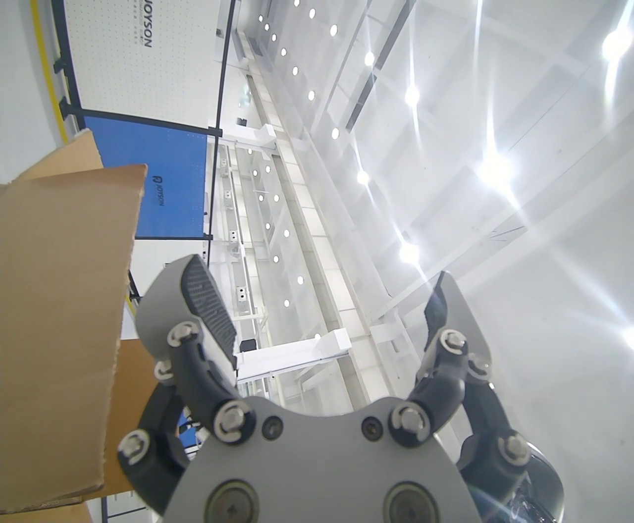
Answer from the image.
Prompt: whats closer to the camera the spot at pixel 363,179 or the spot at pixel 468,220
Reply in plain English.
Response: Pretty sure it's the spot at pixel 468,220.

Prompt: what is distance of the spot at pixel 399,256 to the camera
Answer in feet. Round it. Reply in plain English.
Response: Close to 19 ft.

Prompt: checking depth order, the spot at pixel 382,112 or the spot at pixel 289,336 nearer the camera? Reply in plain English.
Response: That's the spot at pixel 382,112.

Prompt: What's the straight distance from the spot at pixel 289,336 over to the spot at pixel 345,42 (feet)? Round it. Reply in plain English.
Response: About 29 ft, straight-line.

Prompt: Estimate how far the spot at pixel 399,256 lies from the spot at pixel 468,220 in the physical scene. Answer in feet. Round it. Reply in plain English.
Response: It's about 6 ft.

